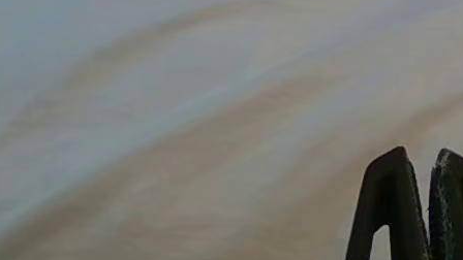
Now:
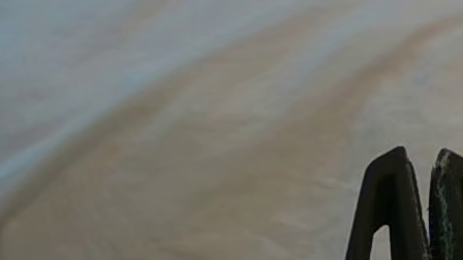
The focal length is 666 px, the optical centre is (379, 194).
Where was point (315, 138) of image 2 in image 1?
[293, 247]
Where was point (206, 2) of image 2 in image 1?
[160, 69]
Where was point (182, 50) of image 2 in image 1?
[129, 131]
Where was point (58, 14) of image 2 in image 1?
out of view
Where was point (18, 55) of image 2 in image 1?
out of view
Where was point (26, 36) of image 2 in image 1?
out of view
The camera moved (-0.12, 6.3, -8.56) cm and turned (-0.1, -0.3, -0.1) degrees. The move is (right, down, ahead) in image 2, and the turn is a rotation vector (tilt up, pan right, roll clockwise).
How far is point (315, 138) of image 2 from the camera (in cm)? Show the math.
Same point in image 1: (293, 247)
Lens distortion: small
Without the rotation = (293, 247) rotated by (0.1, 0.3, 0.1) degrees = (296, 246)
Parallax in y = 246 - 138 = 108 px
Pixels from centre = 246 - 194 = 52 px
Depth = (focal length × move down - pixels from centre × move ahead) / parallax = (666 × 6.3 - 52 × (-8.56)) / 108 = (4195.8 - (-445.12)) / 108 = 4640.92 / 108 = 43.0 cm
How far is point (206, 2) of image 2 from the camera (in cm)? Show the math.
Same point in image 1: (160, 69)
Lens distortion: small
Without the rotation = (160, 69) rotated by (0.1, 0.3, 0.1) degrees = (164, 68)
Parallax in y = 68 - 2 = 66 px
Pixels from centre = 68 - 194 = -126 px
Depth = (focal length × move down - pixels from centre × move ahead) / parallax = (666 × 6.3 - (-126) × (-8.56)) / 66 = (4195.8 - 1078.56) / 66 = 3117.24 / 66 = 47.2 cm
